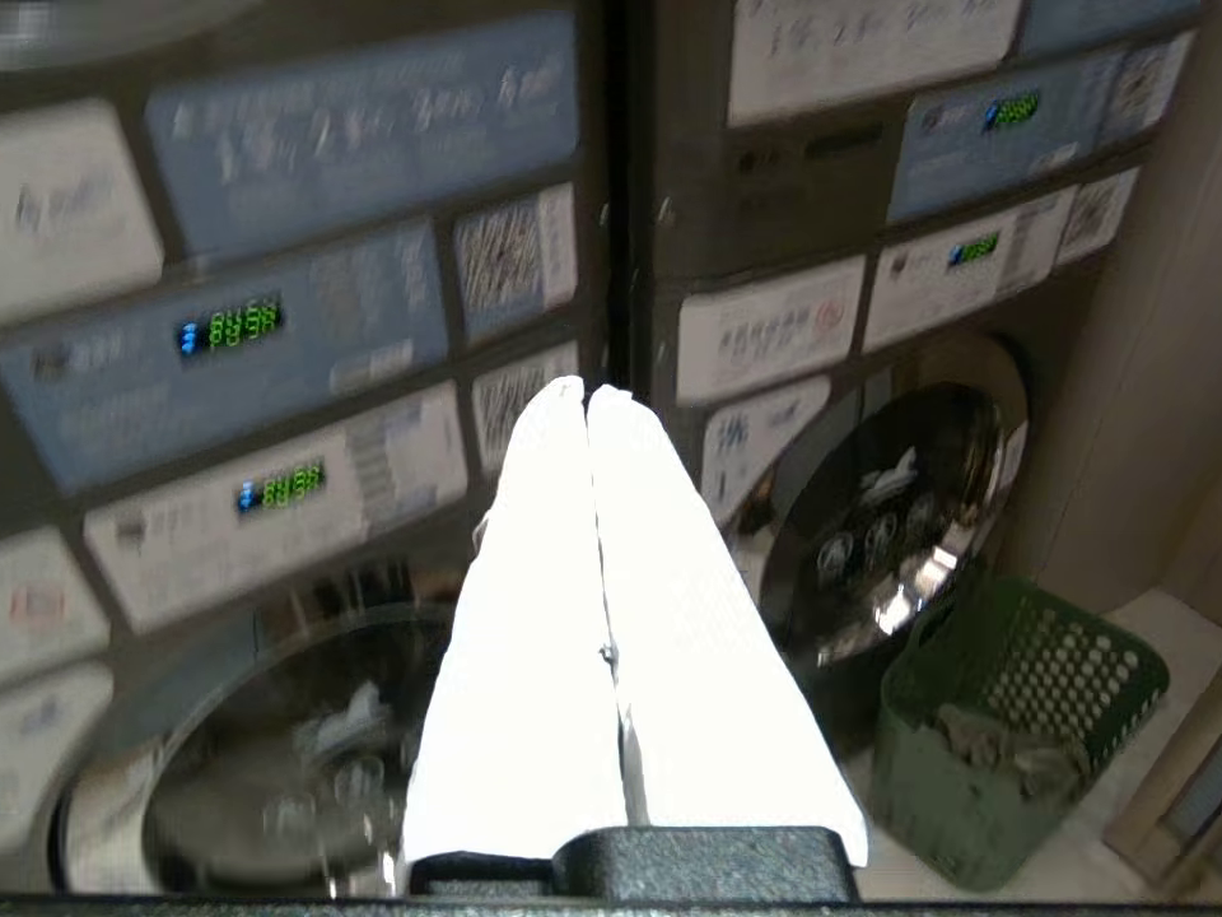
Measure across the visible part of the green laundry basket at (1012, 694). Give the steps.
Real span ~ 45.1 cm
Endpoints: (897, 839), (1080, 610)
Span in pixels = sqrt((1080 - 897)**2 + (839 - 610)**2) = 293 px
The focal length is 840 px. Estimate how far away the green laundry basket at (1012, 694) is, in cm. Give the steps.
Depth = focal length * real span / span in pixels = 840 * 45.1 / 293 = 129.3 cm
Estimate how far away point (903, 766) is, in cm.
118.4
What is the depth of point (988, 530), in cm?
121.0
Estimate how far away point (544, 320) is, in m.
0.669
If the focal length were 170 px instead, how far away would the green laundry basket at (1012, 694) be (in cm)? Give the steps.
Depth = focal length * real span / span in pixels = 170 * 45.1 / 293 = 26.2 cm
